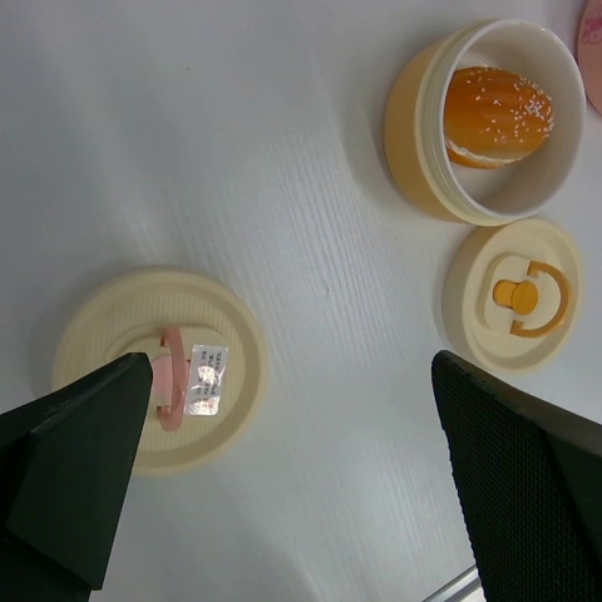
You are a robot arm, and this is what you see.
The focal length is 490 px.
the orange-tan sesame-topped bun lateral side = right
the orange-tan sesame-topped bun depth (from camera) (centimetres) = 26
